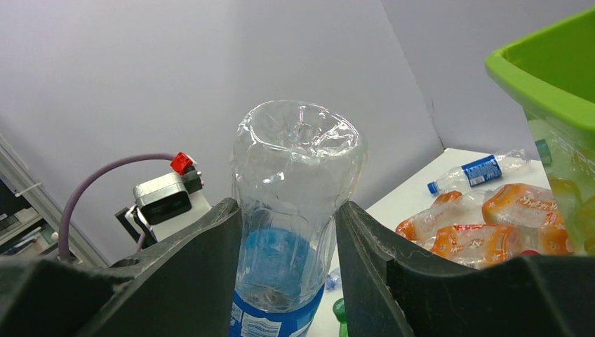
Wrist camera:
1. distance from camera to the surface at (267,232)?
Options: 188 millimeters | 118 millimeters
118 millimeters
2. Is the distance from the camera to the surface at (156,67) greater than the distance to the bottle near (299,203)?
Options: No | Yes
Yes
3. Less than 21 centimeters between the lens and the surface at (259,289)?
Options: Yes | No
Yes
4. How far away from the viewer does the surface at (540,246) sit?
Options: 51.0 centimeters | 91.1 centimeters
51.0 centimeters
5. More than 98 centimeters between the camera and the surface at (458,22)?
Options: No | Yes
No
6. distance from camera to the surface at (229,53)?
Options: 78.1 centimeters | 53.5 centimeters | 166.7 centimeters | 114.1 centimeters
78.1 centimeters
